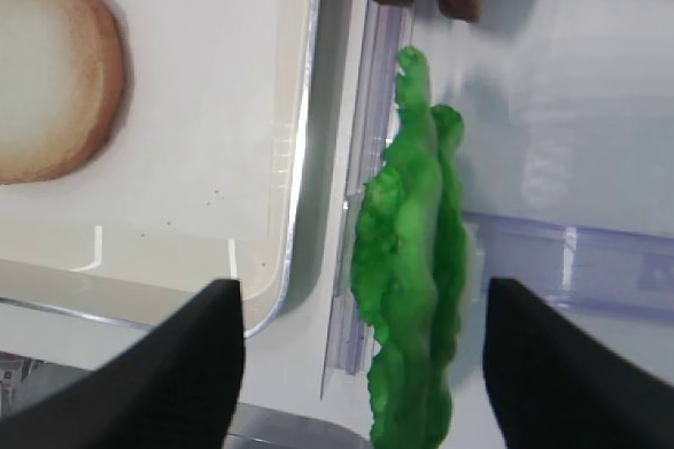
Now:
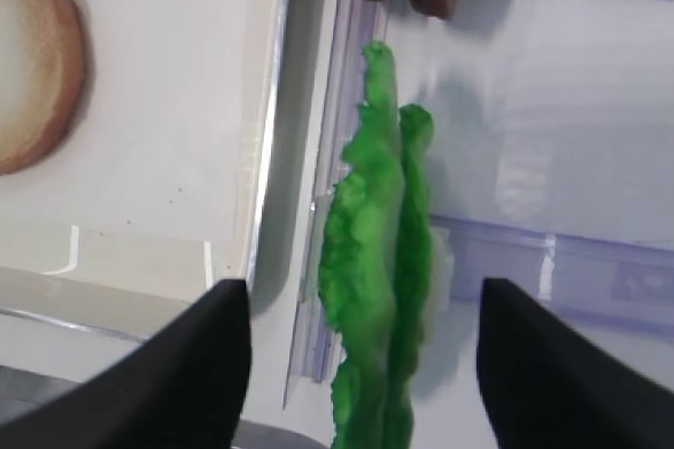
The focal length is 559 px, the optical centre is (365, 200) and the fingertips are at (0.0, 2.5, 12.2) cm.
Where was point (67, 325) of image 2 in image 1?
[92, 318]
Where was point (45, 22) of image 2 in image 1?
[87, 35]
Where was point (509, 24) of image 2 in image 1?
[533, 24]
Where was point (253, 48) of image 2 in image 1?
[284, 53]
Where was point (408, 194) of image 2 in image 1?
[444, 191]
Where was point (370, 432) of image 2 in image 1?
[415, 414]
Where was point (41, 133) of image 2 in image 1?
[85, 140]
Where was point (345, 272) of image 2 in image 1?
[386, 266]
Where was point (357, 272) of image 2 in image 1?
[400, 265]
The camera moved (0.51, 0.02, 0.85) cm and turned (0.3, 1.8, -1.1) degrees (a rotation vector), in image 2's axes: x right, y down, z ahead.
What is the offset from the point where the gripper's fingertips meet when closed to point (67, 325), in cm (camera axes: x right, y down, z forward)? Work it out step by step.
Same point in image 1: (92, 318)
Lens distortion: small
With the camera's turn undone = (92, 318) rotated by (-0.3, -1.8, 1.1) degrees = (67, 317)
Disparity in y = 317 - 325 = -8 px, too small to triangulate
Depth by eye: about 23.0 cm
Right of the camera: about -12.1 cm
Down from the camera: about 5.1 cm
Offset = (right, down, depth) - fingertips = (-12.1, 5.1, 23.0) - (0.0, 2.5, 12.2) = (-12.1, 2.6, 10.8) cm
Would the fingertips close on that exact spot? no
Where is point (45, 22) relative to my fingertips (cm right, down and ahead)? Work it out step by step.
Same point in image 1: (87, 35)
Lens distortion: small
With the camera's turn undone = (87, 35) rotated by (-0.3, -1.8, 1.1) degrees = (68, 30)
Disparity in x = 68 - 45 = 23 px
Pixels from centre = 68 - 365 = -297 px
Depth = (focal length * move right - pixels from centre * move ahead) / disparity = (559 * 0.51 - (-297) * 0.85) / 23 = (285.09 - (-252.45)) / 23 = 537.54 / 23 = 23.4 cm
Right of the camera: about -13.3 cm
Down from the camera: about -7.3 cm
Offset = (right, down, depth) - fingertips = (-13.3, -7.3, 23.4) - (0.0, 2.5, 12.2) = (-13.3, -9.8, 11.2) cm
Would the fingertips close on that exact spot? no
